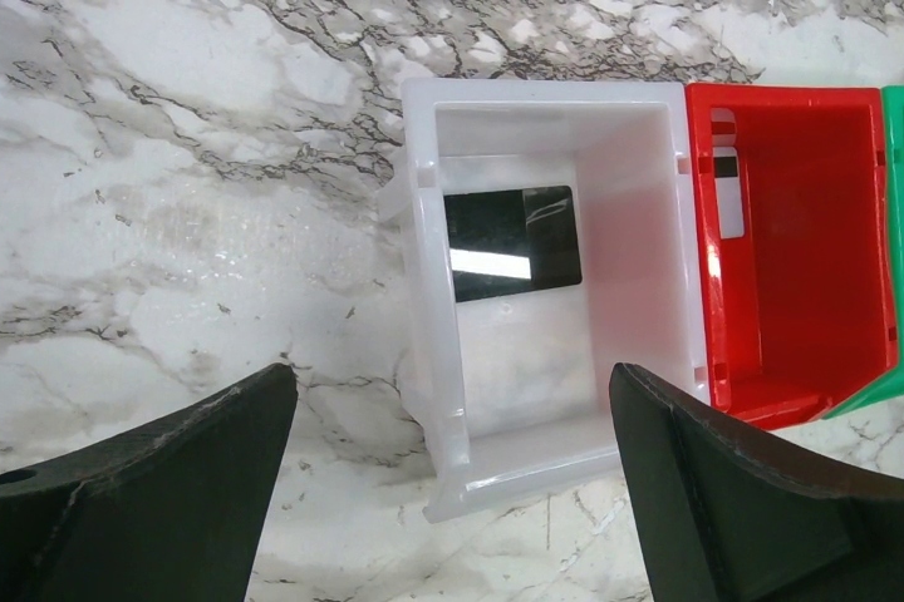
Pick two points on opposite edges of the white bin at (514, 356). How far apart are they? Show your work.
True size ≈ 17.4 cm
Edge pixels: (525, 81), (561, 487)
Size in pixels = √((561 - 525)² + (487 - 81)²) = 408 px
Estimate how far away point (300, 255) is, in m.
0.25
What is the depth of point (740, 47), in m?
0.34
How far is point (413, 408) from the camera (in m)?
0.27
